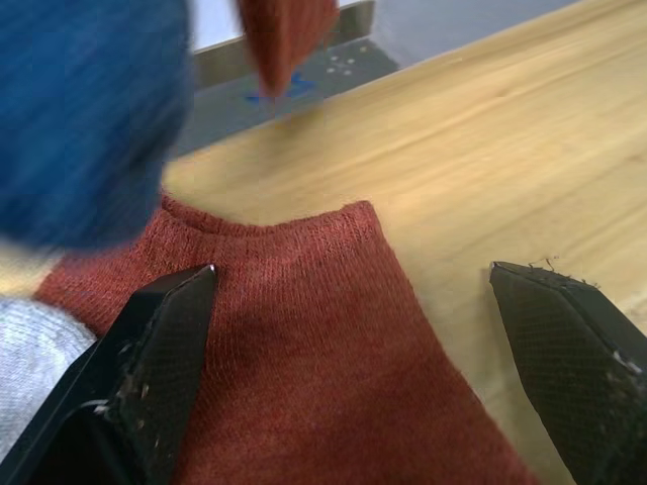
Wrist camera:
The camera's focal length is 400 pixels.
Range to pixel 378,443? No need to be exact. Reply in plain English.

Roughly 0.08 meters.

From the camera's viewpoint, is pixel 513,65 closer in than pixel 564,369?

No

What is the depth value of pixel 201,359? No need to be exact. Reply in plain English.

Around 0.09 meters.

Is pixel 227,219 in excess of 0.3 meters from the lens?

No

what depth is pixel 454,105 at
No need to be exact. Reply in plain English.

0.14 meters or so.

